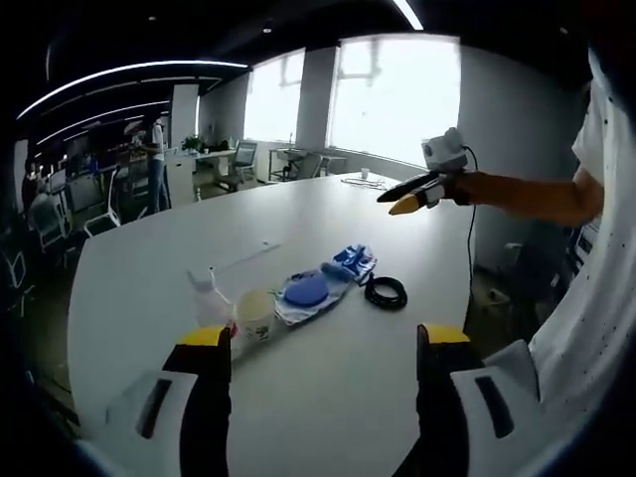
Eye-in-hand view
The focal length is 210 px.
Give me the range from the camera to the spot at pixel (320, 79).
about 253.4 cm
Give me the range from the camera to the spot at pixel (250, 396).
about 24.1 cm
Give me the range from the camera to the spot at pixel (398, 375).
about 29.7 cm
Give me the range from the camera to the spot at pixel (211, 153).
about 294.1 cm
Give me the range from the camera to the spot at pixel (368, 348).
about 35.1 cm
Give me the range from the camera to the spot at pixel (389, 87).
about 204.9 cm
